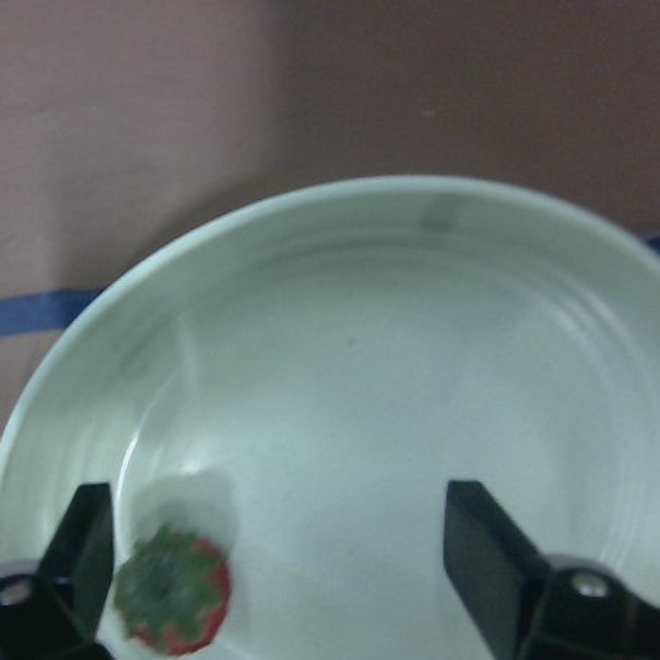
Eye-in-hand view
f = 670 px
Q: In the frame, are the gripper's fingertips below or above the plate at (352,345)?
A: In the frame, the gripper's fingertips are below the plate at (352,345).
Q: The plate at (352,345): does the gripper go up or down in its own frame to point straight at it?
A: It's up in the gripper's frame.
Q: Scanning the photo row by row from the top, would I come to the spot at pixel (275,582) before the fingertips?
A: No.
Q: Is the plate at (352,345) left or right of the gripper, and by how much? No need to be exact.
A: Should be 2 cm right.
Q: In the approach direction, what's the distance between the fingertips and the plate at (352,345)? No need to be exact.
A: About 2 cm, forward only.
